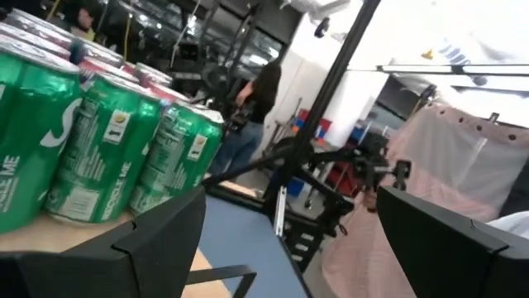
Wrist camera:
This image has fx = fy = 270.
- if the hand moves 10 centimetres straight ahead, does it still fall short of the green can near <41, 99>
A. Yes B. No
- B.
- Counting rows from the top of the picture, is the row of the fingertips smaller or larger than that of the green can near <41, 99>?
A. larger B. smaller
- A.
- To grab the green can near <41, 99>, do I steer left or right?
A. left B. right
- A.
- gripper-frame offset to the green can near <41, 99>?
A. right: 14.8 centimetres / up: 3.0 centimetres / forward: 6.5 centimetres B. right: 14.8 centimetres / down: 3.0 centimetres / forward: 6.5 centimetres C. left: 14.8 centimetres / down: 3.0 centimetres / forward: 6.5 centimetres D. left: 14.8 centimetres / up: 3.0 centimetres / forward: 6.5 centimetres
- D.
